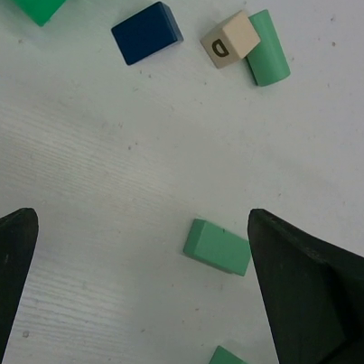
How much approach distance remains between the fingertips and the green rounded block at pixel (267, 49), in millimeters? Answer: Around 192 mm forward.
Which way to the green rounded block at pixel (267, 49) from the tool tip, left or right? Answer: Right!
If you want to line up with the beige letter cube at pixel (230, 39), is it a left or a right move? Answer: I'd say right.
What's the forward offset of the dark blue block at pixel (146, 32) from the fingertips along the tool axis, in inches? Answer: Still 6.3 in.
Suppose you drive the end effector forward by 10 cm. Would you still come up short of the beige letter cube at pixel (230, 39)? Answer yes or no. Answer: yes
